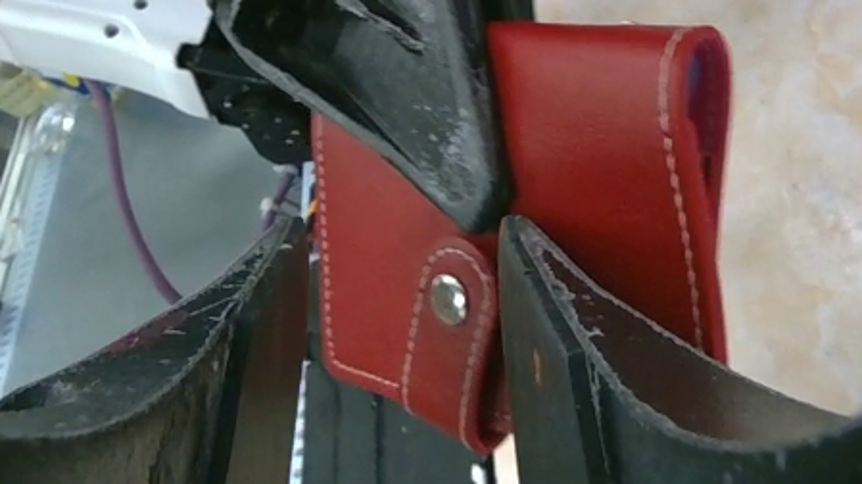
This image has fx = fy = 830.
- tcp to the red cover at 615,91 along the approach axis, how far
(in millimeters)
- approx. 6 mm
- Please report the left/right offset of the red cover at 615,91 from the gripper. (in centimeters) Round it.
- 3 cm right
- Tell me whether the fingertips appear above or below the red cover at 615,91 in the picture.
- below
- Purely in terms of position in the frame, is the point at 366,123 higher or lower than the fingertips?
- higher
